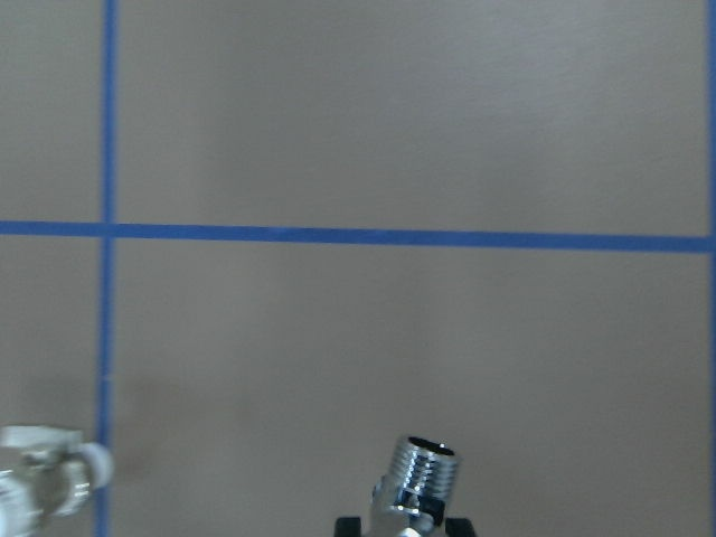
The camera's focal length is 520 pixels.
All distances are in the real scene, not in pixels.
how far away is point (244, 25) from point (606, 227)

27.0 cm

If I drew a straight line from point (130, 329) to point (518, 359), how long would it be?

25.9 cm

Point (518, 359) or point (9, 191): which one is farther away from the camera?

point (9, 191)

Could you figure out which of point (708, 418) and point (244, 25) is farther away?

point (244, 25)

At what distance from the camera does point (606, 227) appear?

31.3 cm

Estimate the distance from the camera to point (320, 110).

34.0 cm

I'd like to know the distance between point (9, 191) and point (320, 110).

23.6 cm

Tell me the distance from the viewpoint to point (130, 329).

35.6 cm

